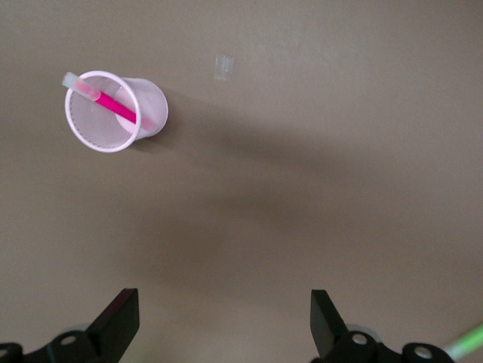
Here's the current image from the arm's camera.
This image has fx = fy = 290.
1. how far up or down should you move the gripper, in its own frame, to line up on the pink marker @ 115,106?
It's 0.138m up in the gripper's frame.
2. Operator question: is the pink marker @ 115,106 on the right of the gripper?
No
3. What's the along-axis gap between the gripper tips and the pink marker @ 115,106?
0.191m or so.
